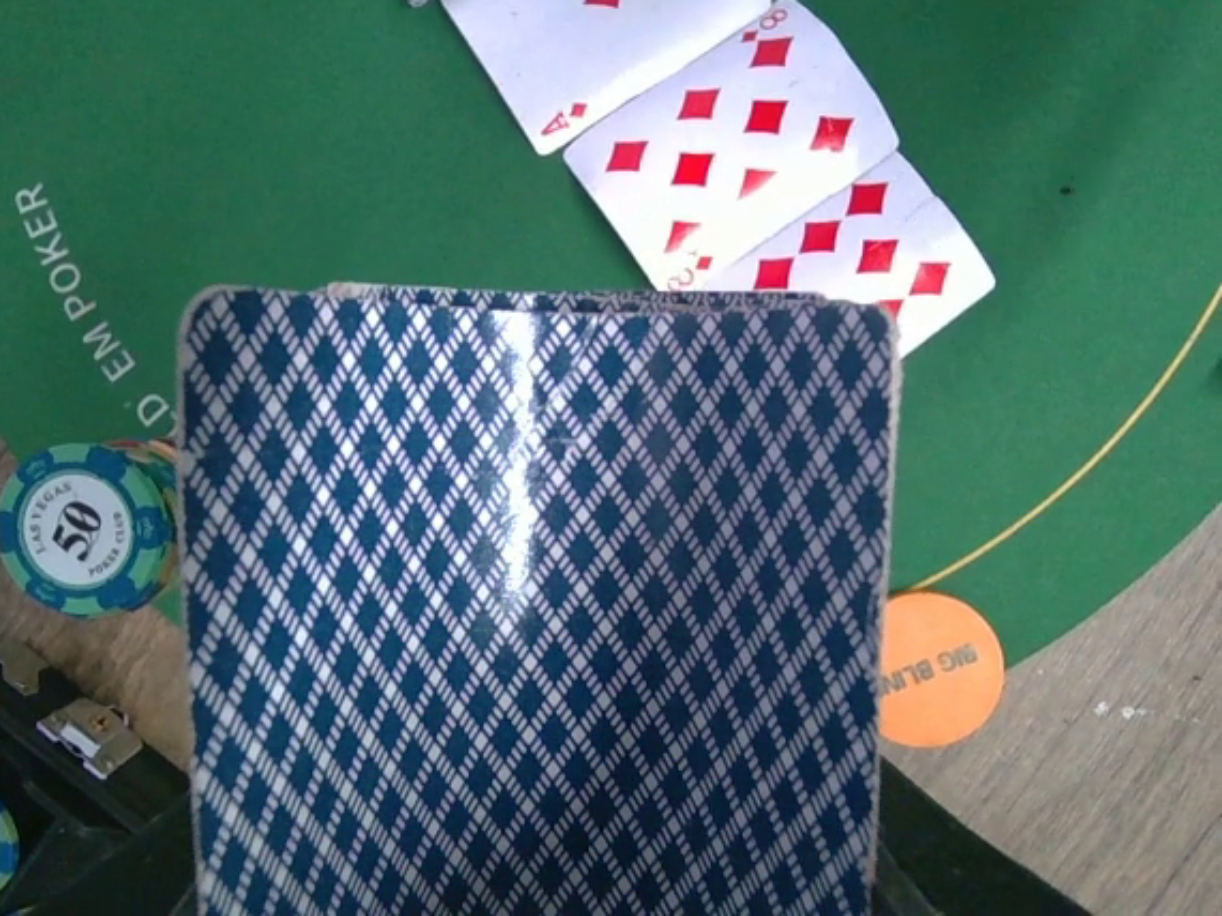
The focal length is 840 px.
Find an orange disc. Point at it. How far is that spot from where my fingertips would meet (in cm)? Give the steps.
Where the fingertips would meet: at (551, 714), depth: about 9.5 cm
Orange disc: at (944, 653), depth: about 25.6 cm
Forward = object depth - fingertip depth = 25.6 - 9.5 = 16.1 cm
Right of the fingertips: about 12.2 cm
Down from the fingertips: about 4.0 cm
Total distance = sqrt(forward^2 + right^2 + down^2) = sqrt(16.1^2 + 12.2^2 + 4.0^2) = 20.6 cm
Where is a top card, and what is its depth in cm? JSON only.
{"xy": [587, 16], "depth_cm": 25.5}
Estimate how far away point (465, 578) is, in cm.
6.1
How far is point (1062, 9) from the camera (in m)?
0.249
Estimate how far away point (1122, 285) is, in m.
0.251
